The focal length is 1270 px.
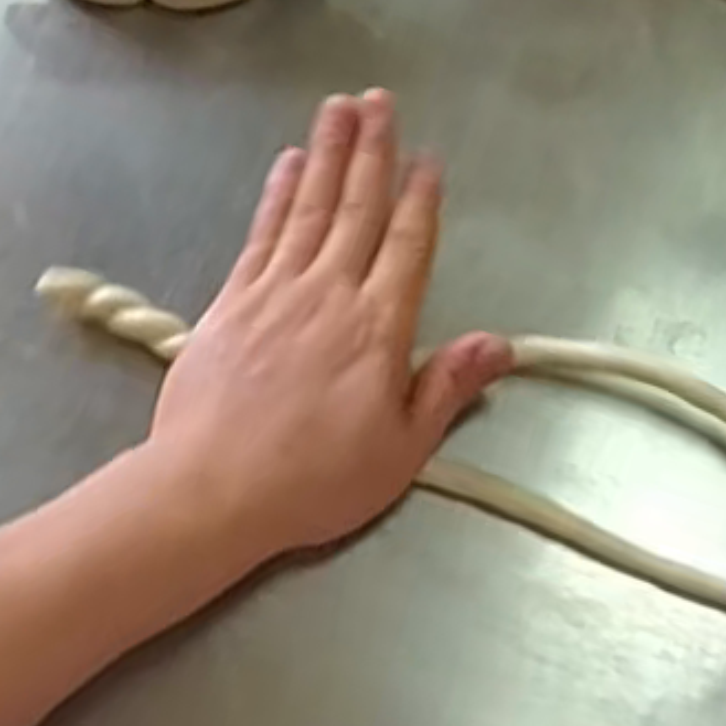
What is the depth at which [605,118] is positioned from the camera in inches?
23.09

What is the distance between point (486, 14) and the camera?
608 millimetres

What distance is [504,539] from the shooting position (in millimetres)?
503

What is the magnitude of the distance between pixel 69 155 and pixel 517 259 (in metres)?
0.208

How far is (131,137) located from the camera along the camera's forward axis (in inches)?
23.04

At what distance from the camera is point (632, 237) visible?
56.6cm

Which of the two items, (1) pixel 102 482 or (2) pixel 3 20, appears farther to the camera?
(2) pixel 3 20

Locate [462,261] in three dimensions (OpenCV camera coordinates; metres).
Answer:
(0.044, -0.045, 0.556)

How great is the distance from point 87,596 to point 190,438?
0.228ft

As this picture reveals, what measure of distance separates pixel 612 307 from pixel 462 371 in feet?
0.302

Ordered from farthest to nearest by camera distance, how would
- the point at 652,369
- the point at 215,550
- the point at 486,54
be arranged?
the point at 486,54 → the point at 652,369 → the point at 215,550

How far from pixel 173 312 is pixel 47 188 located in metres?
0.092

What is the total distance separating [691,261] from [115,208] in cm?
25.9

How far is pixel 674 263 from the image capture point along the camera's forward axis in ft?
1.844

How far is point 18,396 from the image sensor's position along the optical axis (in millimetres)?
537

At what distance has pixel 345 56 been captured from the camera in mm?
604

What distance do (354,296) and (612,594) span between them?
0.153 meters

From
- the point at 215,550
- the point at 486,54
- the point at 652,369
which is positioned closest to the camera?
the point at 215,550

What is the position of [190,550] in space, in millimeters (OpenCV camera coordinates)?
(-60, 65, 456)

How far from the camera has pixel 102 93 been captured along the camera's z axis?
23.45 inches

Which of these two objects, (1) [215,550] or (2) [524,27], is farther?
(2) [524,27]

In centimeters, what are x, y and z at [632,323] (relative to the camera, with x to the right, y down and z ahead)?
(11.7, -1.7, 54.8)

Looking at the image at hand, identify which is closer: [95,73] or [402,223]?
[402,223]
